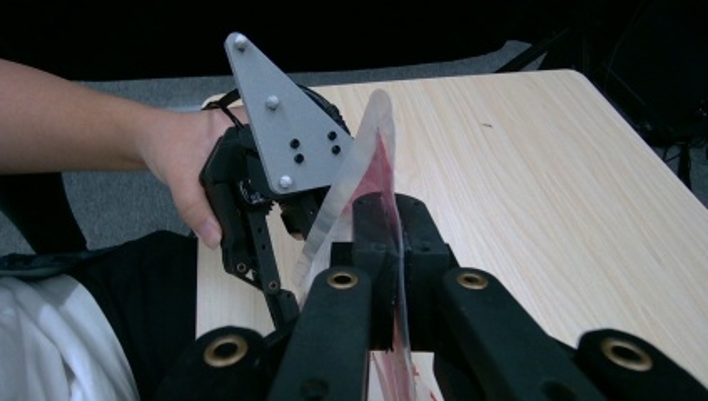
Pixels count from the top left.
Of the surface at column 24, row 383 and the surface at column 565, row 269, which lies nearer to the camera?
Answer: The surface at column 24, row 383
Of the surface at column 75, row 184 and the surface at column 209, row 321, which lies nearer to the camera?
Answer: The surface at column 209, row 321
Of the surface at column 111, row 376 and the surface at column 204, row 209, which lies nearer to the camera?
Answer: The surface at column 204, row 209
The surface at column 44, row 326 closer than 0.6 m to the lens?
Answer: Yep
